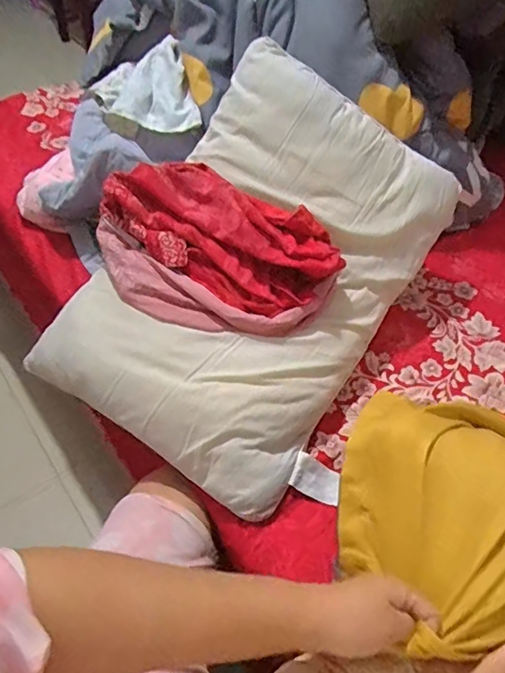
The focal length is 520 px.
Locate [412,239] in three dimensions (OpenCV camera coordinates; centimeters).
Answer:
(24.7, -15.0, 81.0)

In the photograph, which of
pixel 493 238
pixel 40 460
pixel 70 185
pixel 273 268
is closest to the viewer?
pixel 273 268

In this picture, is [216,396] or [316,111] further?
[316,111]

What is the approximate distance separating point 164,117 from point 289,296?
0.422m

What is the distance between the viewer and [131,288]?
0.722m

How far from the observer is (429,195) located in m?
0.812

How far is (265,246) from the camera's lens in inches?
29.00

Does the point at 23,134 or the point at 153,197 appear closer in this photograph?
the point at 153,197

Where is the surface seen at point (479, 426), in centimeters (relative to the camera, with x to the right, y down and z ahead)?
(24.2, 9.7, 55.8)

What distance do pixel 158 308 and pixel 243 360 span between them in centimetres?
13.6

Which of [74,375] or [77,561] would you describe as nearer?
[77,561]

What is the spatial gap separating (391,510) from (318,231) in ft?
1.317

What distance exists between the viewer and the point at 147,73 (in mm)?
935

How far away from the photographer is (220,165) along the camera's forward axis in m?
0.786

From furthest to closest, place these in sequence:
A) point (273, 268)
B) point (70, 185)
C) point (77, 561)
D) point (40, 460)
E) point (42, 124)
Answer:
point (40, 460)
point (42, 124)
point (70, 185)
point (273, 268)
point (77, 561)

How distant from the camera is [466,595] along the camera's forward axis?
43.8cm

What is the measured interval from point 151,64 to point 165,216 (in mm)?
372

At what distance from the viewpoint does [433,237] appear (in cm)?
83.9

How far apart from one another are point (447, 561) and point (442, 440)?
11.1 centimetres

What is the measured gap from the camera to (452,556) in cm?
45.3

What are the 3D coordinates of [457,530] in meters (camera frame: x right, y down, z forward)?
(0.181, 0.171, 0.461)

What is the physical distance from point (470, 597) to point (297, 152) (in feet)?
2.013

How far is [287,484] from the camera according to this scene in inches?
26.53
